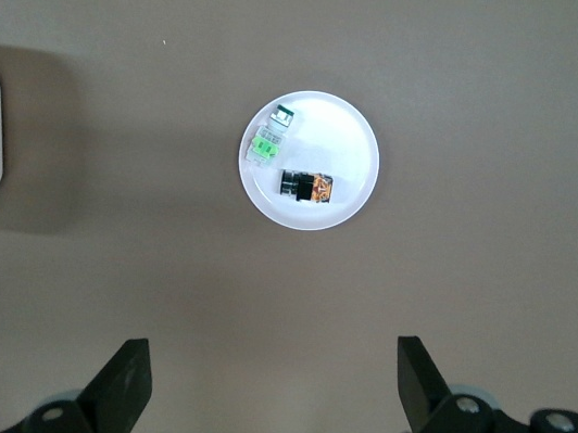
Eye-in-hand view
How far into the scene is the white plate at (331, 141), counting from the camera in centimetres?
about 56.0 centimetres
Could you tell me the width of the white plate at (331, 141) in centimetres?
about 18.4 centimetres
